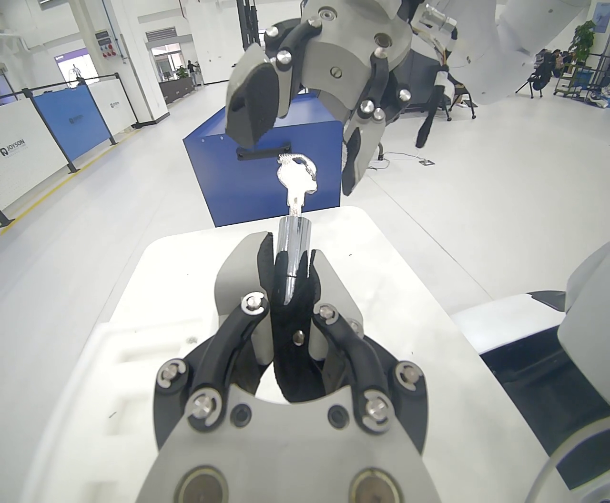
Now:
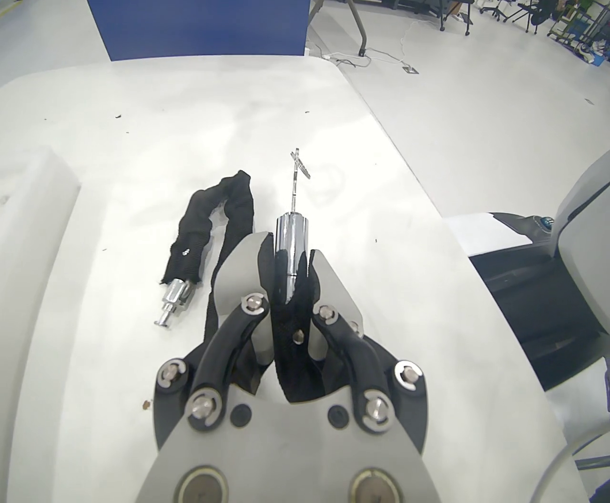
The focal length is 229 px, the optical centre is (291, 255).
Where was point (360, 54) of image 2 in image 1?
[379, 159]
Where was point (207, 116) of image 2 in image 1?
hidden
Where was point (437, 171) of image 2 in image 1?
[473, 248]
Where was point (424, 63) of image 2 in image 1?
[438, 153]
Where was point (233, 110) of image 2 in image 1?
hidden
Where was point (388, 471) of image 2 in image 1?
on the gripper
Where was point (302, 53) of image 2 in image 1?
[338, 204]
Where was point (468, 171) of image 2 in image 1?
[505, 244]
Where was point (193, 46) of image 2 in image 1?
[267, 212]
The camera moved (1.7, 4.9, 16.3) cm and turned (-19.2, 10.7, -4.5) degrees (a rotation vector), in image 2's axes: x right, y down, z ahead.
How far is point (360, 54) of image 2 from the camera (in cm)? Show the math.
In image 1: (379, 159)
Lens distortion: too large to triangulate
Depth ≈ 196.7 cm
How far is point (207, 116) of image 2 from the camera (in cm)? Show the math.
In image 1: hidden, so can't triangulate
Depth ≈ 30.1 cm
